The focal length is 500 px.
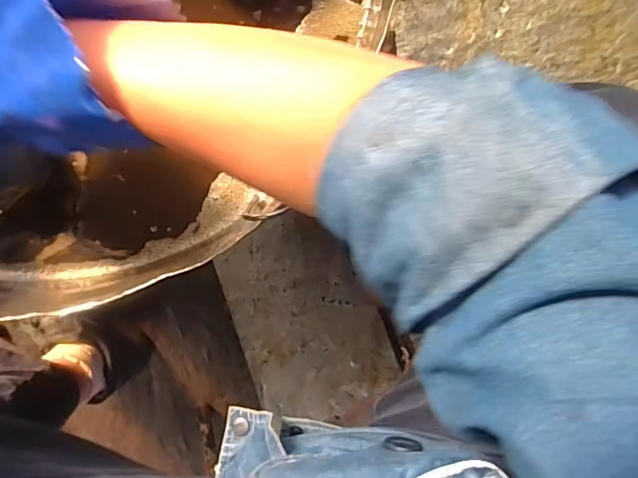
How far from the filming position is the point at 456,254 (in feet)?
0.54

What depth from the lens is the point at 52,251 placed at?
1.453ft

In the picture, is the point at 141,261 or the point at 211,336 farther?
the point at 211,336

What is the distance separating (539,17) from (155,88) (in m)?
0.81

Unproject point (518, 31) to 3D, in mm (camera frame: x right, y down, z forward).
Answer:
(327, -345, 813)

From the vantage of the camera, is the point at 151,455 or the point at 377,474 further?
the point at 151,455

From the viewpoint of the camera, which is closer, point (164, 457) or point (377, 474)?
point (377, 474)

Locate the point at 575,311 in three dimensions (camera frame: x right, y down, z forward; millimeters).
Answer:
(73, 20, 150)

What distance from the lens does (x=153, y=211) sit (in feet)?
1.47

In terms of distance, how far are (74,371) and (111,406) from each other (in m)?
0.25

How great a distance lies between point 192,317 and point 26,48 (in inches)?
25.77

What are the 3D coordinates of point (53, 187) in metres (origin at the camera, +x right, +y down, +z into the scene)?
(-0.234, -0.046, 0.424)

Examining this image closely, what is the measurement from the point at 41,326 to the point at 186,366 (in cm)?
24.2

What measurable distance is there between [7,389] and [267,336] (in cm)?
41.6

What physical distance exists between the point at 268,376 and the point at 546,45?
71.5 centimetres

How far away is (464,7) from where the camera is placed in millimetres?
783

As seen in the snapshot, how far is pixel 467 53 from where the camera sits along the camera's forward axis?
80.1cm

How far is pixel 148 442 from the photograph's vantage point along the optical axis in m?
0.85

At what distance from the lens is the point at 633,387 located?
140 mm

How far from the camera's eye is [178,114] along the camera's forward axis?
20.4 centimetres

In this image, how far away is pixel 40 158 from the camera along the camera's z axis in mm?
410

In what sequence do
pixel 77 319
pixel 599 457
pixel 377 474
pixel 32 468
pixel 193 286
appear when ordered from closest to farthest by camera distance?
pixel 599 457 < pixel 377 474 < pixel 32 468 < pixel 77 319 < pixel 193 286

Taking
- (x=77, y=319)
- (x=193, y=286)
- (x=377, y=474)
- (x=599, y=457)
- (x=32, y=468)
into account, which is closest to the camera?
(x=599, y=457)
